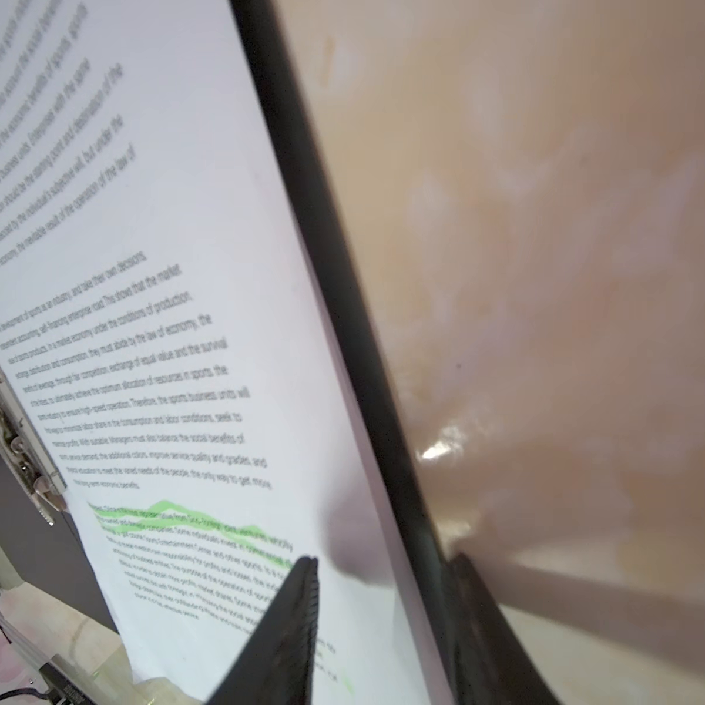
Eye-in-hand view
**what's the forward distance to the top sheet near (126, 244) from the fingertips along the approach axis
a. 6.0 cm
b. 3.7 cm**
b.

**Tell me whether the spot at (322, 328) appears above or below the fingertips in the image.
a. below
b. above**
b.

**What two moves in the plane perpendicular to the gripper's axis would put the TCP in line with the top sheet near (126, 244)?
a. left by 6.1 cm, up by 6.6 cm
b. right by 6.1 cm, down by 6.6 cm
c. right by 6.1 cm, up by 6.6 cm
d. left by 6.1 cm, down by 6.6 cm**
a.

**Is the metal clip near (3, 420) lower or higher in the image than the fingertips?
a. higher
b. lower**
a.

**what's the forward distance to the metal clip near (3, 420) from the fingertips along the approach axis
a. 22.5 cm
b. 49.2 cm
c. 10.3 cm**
c.

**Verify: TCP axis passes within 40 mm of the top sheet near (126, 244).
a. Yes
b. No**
b.

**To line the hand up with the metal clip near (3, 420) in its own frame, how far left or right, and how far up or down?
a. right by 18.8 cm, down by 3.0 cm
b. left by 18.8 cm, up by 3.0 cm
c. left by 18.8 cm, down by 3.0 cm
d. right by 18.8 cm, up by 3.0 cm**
c.

